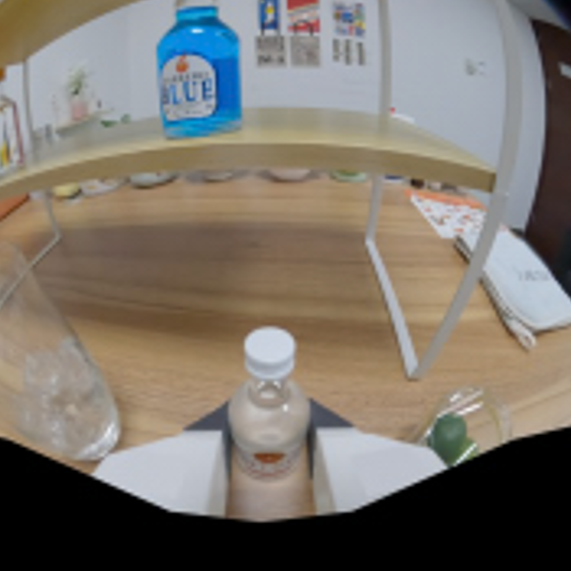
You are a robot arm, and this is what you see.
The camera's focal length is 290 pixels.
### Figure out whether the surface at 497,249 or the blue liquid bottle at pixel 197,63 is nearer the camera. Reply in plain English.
I'd say the blue liquid bottle at pixel 197,63.

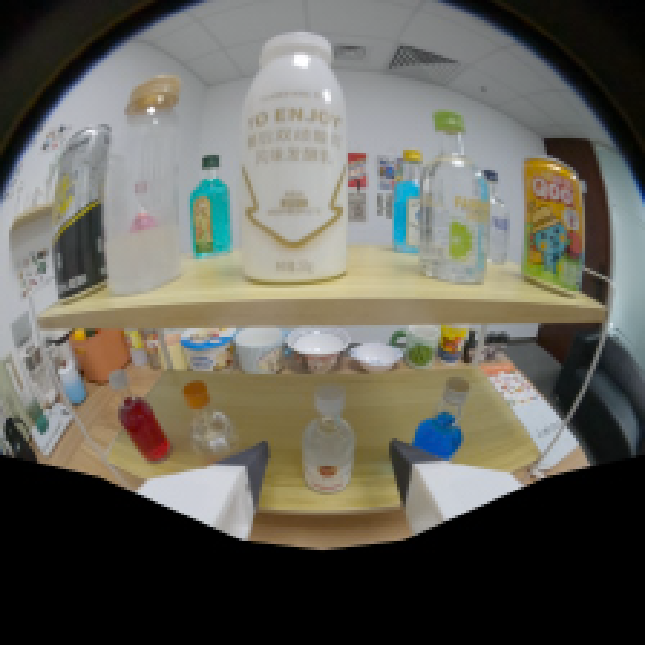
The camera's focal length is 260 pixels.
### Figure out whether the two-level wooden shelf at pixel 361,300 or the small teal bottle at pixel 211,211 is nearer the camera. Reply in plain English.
I'd say the two-level wooden shelf.

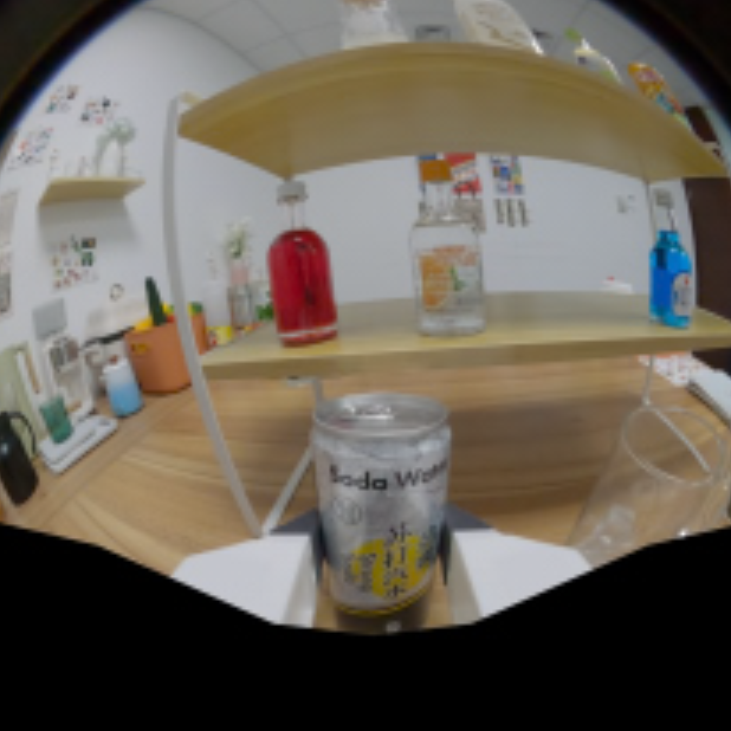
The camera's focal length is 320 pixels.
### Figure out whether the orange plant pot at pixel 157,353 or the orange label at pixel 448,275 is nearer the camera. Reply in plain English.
I'd say the orange label.

